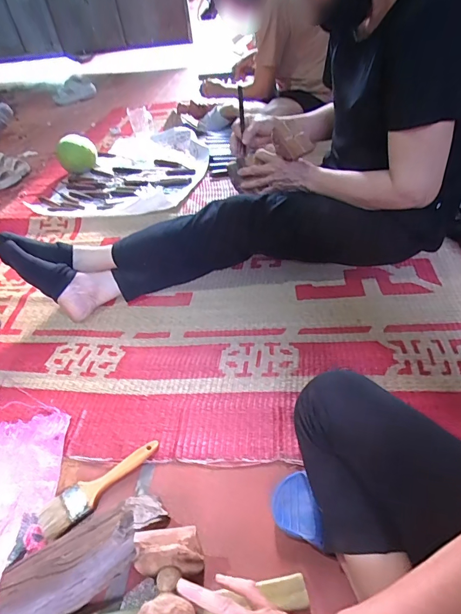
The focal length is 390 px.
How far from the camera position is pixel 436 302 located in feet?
2.583

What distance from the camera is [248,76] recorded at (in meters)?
1.687

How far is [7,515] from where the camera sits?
53.5 centimetres

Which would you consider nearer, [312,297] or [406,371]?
[406,371]

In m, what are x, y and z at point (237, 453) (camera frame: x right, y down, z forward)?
(0.010, 0.220, 0.584)

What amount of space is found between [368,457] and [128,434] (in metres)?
0.371

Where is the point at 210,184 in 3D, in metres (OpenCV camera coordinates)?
(-0.065, -0.403, 1.274)

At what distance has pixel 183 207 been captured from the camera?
115.3 centimetres

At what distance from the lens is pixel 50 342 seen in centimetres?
78.9

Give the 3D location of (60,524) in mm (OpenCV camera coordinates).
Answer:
(-230, 294, 527)

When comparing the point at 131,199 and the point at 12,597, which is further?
the point at 131,199

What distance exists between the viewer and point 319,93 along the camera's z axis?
1477 millimetres

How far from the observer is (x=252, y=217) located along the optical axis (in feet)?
2.581

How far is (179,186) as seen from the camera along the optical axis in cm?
124.3

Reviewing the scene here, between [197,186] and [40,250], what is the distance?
591mm

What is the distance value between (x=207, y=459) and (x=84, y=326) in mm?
407

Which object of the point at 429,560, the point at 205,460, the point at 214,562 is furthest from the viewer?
the point at 205,460

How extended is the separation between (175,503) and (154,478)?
48 mm

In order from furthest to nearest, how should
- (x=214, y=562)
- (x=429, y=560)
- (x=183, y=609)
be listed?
(x=214, y=562) > (x=183, y=609) > (x=429, y=560)

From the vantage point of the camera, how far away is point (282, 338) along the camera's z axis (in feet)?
2.455

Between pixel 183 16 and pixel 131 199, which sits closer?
pixel 131 199

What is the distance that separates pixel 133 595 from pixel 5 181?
1400 mm

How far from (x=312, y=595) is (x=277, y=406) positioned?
0.253m
